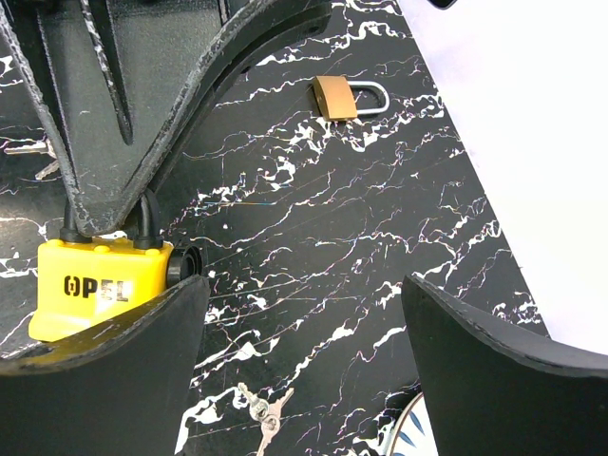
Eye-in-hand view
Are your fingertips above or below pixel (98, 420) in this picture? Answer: above
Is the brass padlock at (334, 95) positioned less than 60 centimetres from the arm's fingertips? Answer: yes
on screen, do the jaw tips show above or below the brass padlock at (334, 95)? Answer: below
